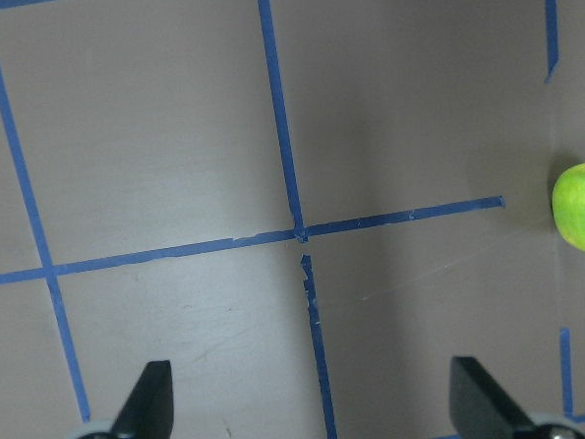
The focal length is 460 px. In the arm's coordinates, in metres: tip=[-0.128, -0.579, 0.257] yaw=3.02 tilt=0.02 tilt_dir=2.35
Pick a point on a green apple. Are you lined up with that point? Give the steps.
Green apple: at (568, 193)
Going straight down, the gripper lands at: (284, 230)
Gap right in the picture ≈ 0.241 m
Gap up in the picture ≈ 0.032 m
Picture right, in the arm's axes = (cos(yaw), sin(yaw)) = (cos(3.02), sin(3.02)) = (-0.993, 0.121)
Picture up, in the arm's axes = (-sin(yaw), cos(yaw)) = (-0.121, -0.993)
Move = gap right * picture right + gap up * picture up = 0.241 * (-0.993, 0.121) + 0.032 * (-0.121, -0.993) = (-0.243, -0.003) m
Target = tip + move = (-0.128, -0.579) + (-0.243, -0.003) = (-0.371, -0.582) m
Distance to move = sqrt((-0.243)^2 + (-0.003)^2) = 0.243 m
Lined up (within 0.02 m)? 0.243 >= 0.02, so no
